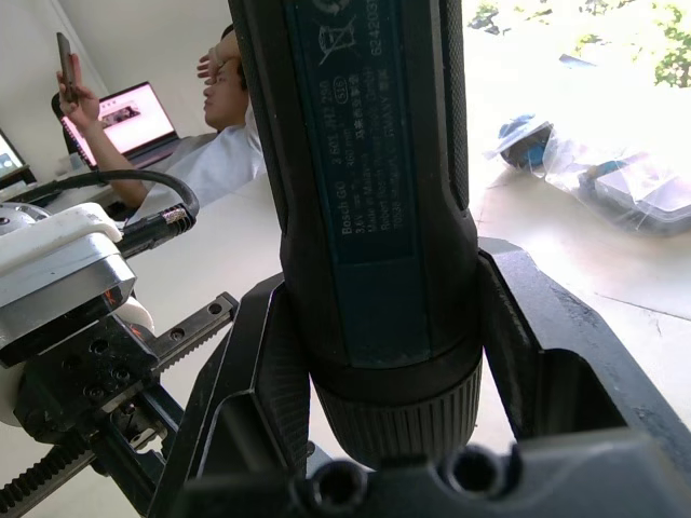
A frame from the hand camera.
point (164, 423) vs point (321, 187) nearer camera: point (321, 187)
distance from camera to point (499, 319): 0.070m
range to point (240, 339): 0.072m
depth of point (297, 276): 0.076m
point (570, 325) distance from viewpoint: 0.061m
camera-to-point (298, 158) distance: 0.066m
real distance point (570, 325) to point (499, 319): 0.012m
